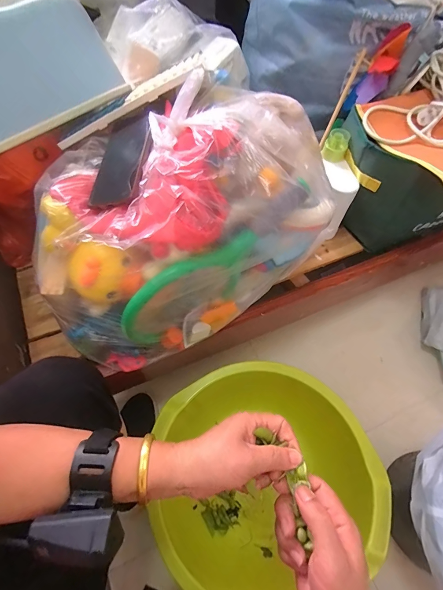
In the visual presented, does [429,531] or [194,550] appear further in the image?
[194,550]

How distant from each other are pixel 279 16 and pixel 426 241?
1.967 feet

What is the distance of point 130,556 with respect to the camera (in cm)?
63.4

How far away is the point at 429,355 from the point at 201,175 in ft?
2.67

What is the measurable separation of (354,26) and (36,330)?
35.42 inches

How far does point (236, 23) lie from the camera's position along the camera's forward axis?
0.95 meters

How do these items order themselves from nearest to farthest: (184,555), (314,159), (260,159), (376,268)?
1. (260,159)
2. (314,159)
3. (184,555)
4. (376,268)

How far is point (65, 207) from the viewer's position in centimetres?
40.4

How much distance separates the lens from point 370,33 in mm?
644

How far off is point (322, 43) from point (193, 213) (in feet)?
1.82

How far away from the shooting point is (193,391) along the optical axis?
0.60 metres

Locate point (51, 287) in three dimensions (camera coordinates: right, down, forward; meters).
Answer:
(-0.238, -0.010, 0.429)

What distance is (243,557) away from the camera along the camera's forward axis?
0.62 meters

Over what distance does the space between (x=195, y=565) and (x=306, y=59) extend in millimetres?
1058

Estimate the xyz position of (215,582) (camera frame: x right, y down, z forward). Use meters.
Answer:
(-0.011, 0.557, 0.594)

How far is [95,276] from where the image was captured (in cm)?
40.8

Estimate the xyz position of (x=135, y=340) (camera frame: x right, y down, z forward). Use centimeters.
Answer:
(-14.3, 7.6, 51.1)

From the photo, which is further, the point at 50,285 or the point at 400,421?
the point at 400,421

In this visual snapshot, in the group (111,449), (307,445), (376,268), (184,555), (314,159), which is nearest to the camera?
(111,449)

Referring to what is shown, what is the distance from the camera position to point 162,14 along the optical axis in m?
0.70

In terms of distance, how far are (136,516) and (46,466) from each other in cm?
51.4

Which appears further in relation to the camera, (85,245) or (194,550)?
(194,550)

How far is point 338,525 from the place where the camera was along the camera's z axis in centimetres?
26.8
